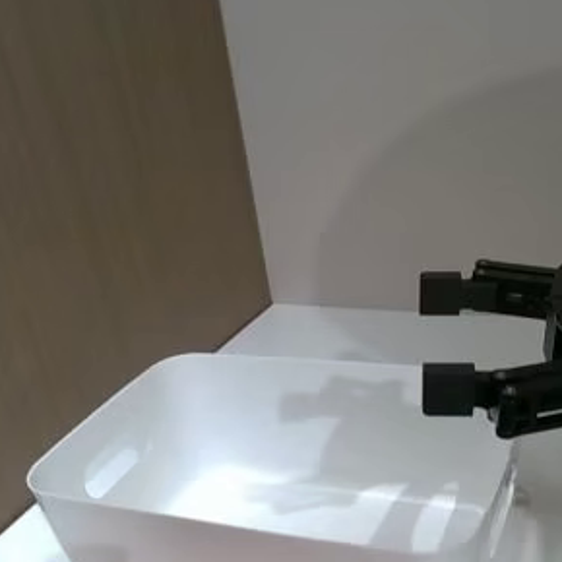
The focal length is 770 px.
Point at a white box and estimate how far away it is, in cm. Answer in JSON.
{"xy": [249, 475], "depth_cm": 64.6}
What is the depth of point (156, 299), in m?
0.788
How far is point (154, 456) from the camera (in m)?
0.617
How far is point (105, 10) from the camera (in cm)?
67.6
